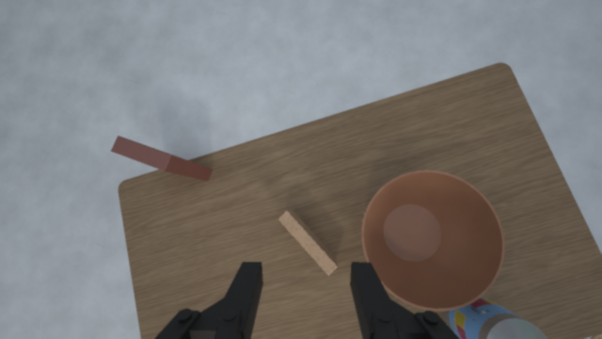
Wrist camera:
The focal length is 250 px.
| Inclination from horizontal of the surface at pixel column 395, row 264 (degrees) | 47 |
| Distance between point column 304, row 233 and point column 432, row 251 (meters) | 0.190 |
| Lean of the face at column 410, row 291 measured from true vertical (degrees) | 25 |
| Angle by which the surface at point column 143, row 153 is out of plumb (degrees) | 90 |
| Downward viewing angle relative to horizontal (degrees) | 79 |
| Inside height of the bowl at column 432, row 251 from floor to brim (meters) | 0.068 |
